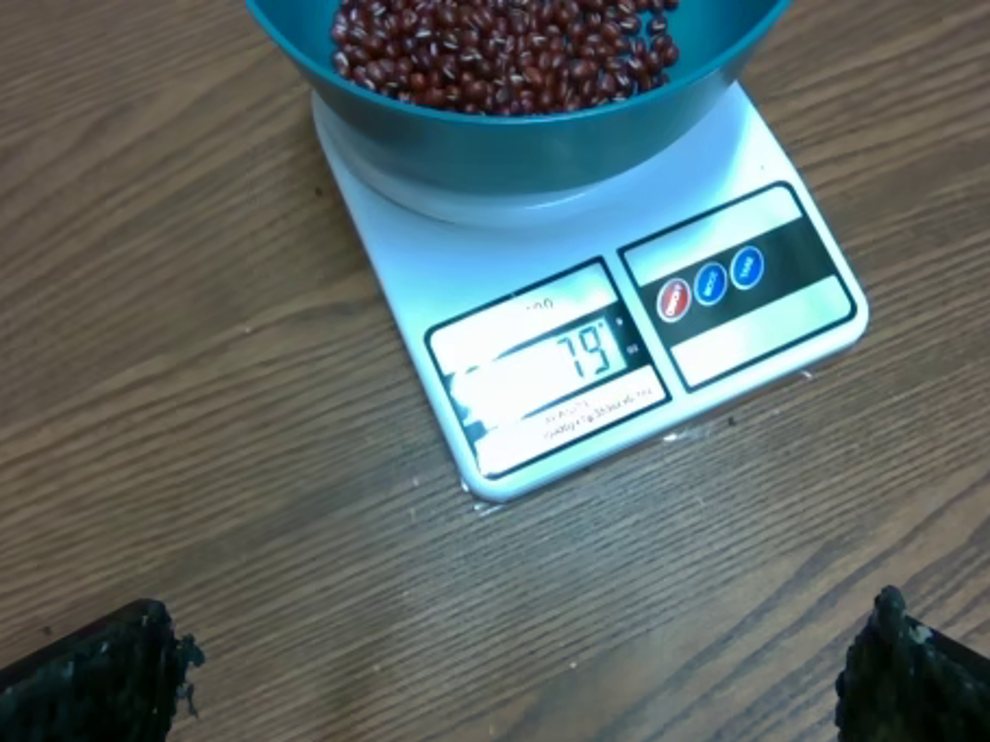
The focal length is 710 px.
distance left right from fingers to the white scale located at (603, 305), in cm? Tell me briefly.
2.6 cm right to line up with the white scale.

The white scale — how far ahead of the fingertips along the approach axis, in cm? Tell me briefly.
Around 15.9 cm to go.

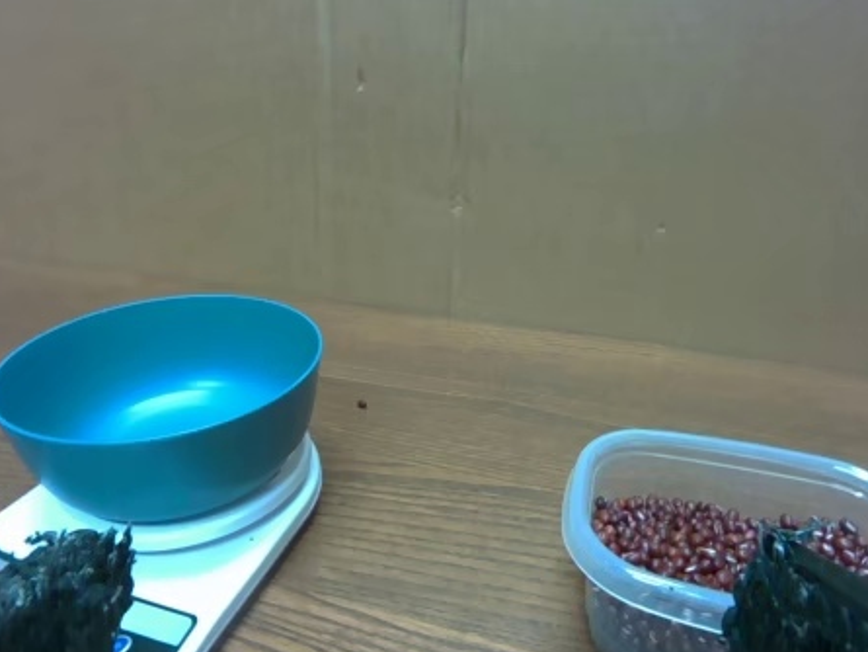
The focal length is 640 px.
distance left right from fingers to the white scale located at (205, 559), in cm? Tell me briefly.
11.8 cm left to line up with the white scale.

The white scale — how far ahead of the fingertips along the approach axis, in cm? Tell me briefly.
Around 16.4 cm to go.

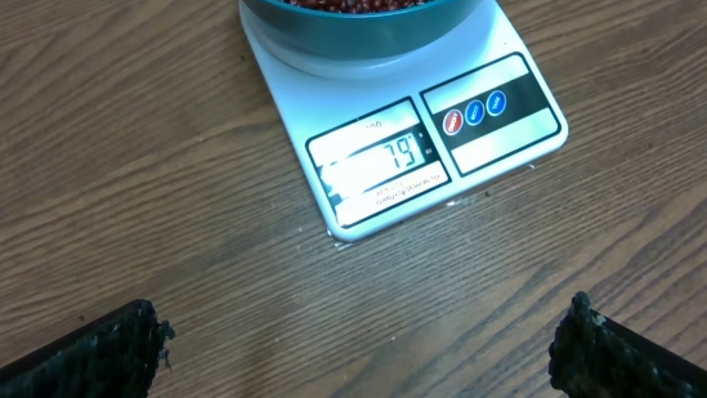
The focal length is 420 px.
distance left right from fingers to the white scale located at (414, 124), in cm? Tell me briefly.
2.8 cm right to line up with the white scale.

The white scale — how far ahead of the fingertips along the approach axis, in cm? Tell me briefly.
Around 16.0 cm to go.

